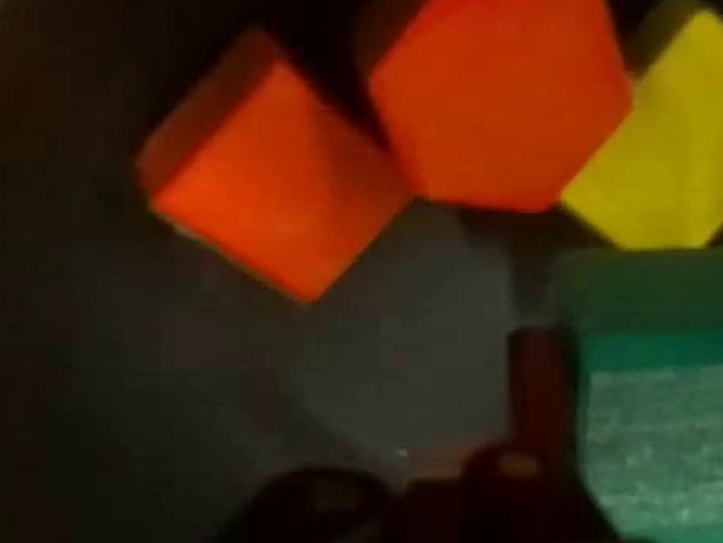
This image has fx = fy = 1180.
The physical width of the smaller red-orange block near (280, 180) comes out to 3.3 cm.
The Euclidean distance from the yellow block near (697, 133) to the smaller red-orange block near (280, 180) measures 6.4 cm.
The image puts the yellow block near (697, 133) at a depth of 18.3 cm.
Relative to the camera, the smaller red-orange block near (280, 180) sits at a depth of 16.9 cm.
The range from the camera to the red-orange six-sided block near (497, 86) is 16.4 cm.
